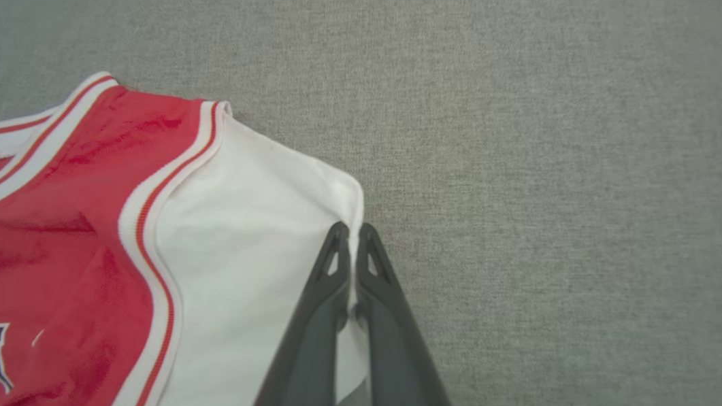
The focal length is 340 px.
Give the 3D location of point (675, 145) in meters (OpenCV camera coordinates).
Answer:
(0.135, -0.025, 0.147)

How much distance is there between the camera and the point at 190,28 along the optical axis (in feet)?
0.599

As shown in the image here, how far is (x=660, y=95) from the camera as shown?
15.3cm

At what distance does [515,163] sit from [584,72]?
0.190 feet

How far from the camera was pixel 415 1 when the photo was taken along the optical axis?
0.176 m

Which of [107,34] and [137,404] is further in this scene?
[107,34]

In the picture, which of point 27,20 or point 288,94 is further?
point 27,20

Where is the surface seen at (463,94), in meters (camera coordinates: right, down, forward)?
(0.048, -0.051, 0.158)

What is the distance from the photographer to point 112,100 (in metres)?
0.161

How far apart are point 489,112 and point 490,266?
0.069m

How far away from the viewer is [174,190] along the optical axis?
0.136m

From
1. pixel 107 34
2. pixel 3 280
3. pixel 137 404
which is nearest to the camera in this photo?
pixel 137 404

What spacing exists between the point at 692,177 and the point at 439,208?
10.6cm

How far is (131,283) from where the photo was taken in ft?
0.443

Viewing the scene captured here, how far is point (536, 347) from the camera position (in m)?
0.131

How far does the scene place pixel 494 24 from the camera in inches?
6.63

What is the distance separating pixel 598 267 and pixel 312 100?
0.467ft

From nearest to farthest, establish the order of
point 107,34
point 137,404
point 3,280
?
1. point 137,404
2. point 3,280
3. point 107,34

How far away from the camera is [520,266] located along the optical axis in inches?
5.42

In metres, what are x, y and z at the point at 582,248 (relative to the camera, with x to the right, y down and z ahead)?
(0.088, 0.018, 0.138)

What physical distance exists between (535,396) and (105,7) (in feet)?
1.016

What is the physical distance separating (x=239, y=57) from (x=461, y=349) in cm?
17.6
